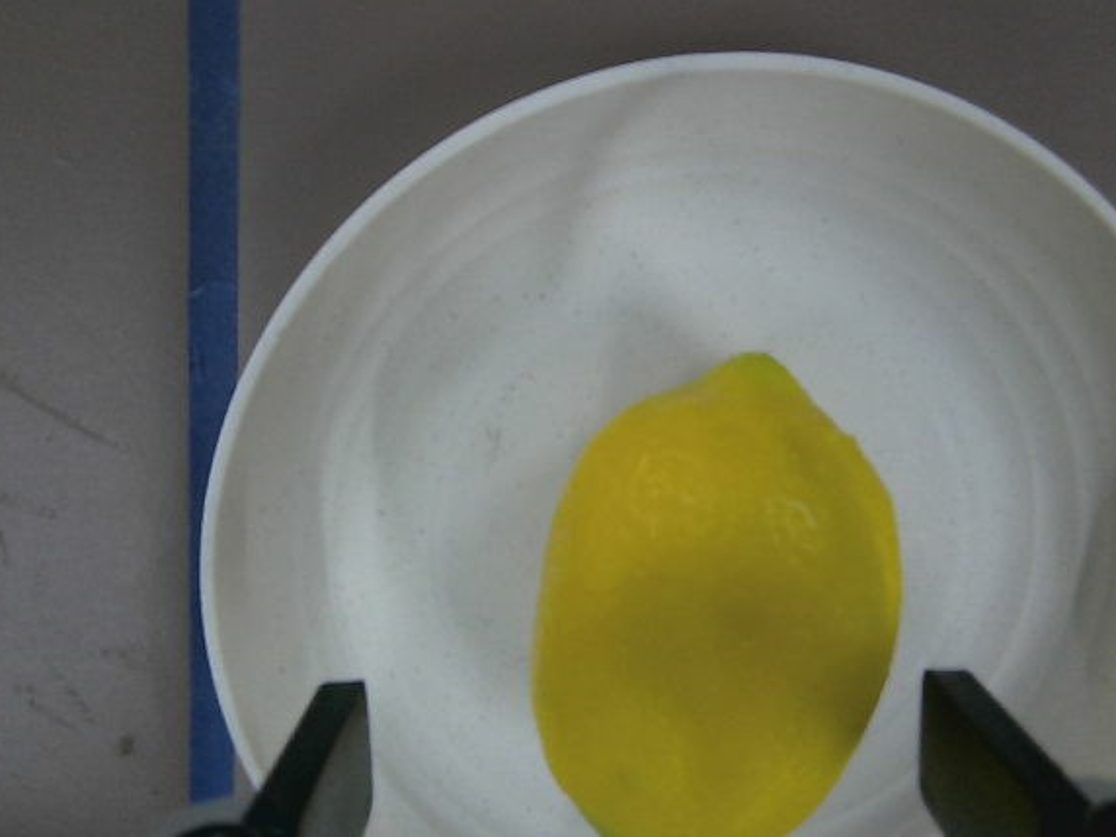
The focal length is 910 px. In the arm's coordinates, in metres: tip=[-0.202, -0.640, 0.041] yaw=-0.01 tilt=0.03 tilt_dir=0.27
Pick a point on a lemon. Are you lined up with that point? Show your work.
Lemon: at (720, 601)
Spot straight below the gripper: (638, 695)
Offset right in the picture ~ 0.010 m
Offset up in the picture ~ 0.025 m
Picture right, in the arm's axes = (cos(yaw), sin(yaw)) = (cos(-0.01), sin(-0.01)) = (1.000, -0.010)
Picture up, in the arm's axes = (-sin(yaw), cos(yaw)) = (0.010, 1.000)
Move = offset right * picture right + offset up * picture up = 0.010 * (1.000, -0.010) + 0.025 * (0.010, 1.000) = (0.010, 0.025) m
Goal = tip + move = (-0.202, -0.640) + (0.010, 0.025) = (-0.192, -0.615) m
Length of the move = sqrt(0.010**2 + 0.025**2) = 0.027 m
Lined up (within 0.02 m)? 0.027 >= 0.02, so no
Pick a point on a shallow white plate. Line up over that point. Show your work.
Shallow white plate: at (432, 389)
Spot straight below the gripper: (638, 695)
Offset right in the picture ~ -0.039 m
Offset up in the picture ~ 0.052 m
Picture right, in the arm's axes = (cos(yaw), sin(yaw)) = (cos(-0.01), sin(-0.01)) = (1.000, -0.010)
Picture up, in the arm's axes = (-sin(yaw), cos(yaw)) = (0.010, 1.000)
Move = offset right * picture right + offset up * picture up = -0.039 * (1.000, -0.010) + 0.052 * (0.010, 1.000) = (-0.038, 0.052) m
Goal = tip + move = (-0.202, -0.640) + (-0.038, 0.052) = (-0.240, -0.588) m
Length of the move = sqrt((-0.038)**2 + 0.052**2) = 0.064 m
Already lined up (within 0.02 m)? 0.064 >= 0.02, so no
